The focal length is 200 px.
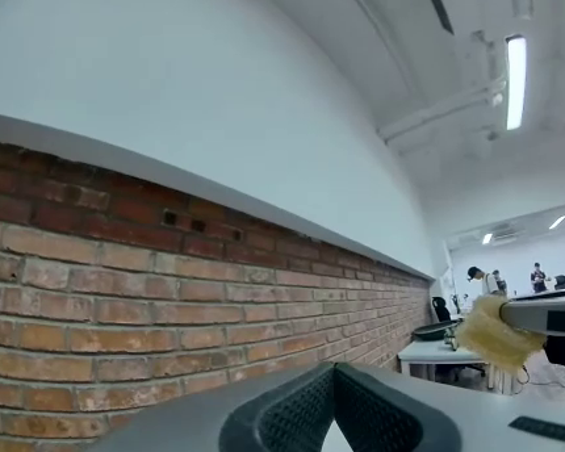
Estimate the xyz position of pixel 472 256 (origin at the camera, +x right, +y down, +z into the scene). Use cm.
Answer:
(532.9, 65.7, 398.5)

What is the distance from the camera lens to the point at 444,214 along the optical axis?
2.639 meters

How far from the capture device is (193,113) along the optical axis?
1.558ft

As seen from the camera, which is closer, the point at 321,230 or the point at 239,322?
the point at 239,322

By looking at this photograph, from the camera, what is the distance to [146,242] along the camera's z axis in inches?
17.59

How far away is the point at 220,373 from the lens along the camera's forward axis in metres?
0.424

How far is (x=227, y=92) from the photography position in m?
0.574

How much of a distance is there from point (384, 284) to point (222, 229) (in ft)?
3.830

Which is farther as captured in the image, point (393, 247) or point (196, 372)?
point (393, 247)

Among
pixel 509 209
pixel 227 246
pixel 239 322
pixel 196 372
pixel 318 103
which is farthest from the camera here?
pixel 509 209

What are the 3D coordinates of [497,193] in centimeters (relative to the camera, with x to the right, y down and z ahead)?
(327.9, -71.4, 203.6)

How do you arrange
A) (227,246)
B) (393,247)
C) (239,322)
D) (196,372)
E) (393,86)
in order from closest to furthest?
(196,372)
(239,322)
(227,246)
(393,247)
(393,86)

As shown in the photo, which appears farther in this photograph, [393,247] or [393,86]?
[393,86]

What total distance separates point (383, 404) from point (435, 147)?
3.277 m

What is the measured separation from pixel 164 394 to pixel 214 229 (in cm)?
43.2

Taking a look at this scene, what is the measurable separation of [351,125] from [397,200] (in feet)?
2.614

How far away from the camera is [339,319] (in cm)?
79.5

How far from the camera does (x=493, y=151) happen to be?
214.9 centimetres

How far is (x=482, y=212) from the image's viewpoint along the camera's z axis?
7.147 ft

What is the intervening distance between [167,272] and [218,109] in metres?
0.437

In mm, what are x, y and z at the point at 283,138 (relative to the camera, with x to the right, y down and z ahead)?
(-5, -302, 688)

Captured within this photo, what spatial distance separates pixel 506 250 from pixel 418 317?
5143 millimetres

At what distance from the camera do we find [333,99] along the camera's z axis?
117.8 centimetres
